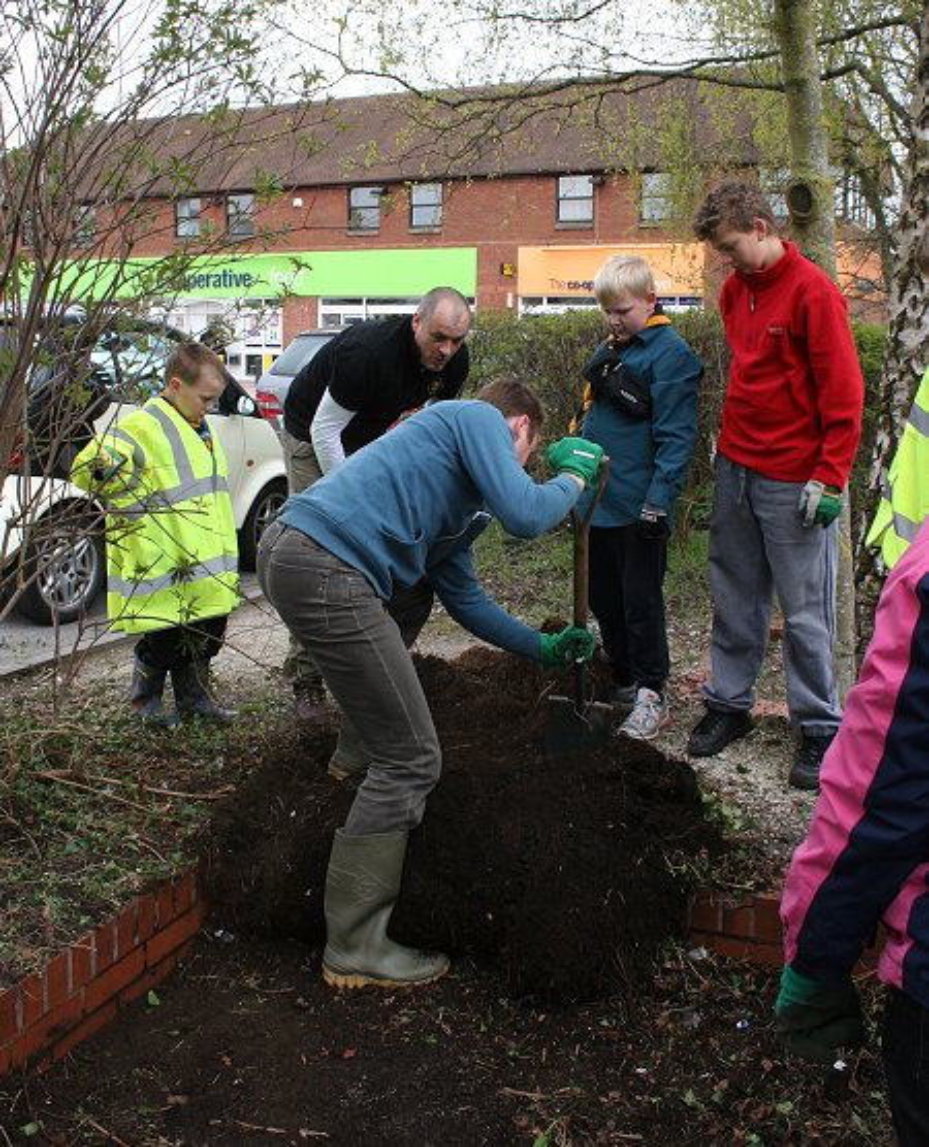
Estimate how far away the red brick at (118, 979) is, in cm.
292.2
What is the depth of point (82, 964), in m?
2.793
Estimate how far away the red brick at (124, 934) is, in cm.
296.3
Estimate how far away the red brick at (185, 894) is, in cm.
321.3
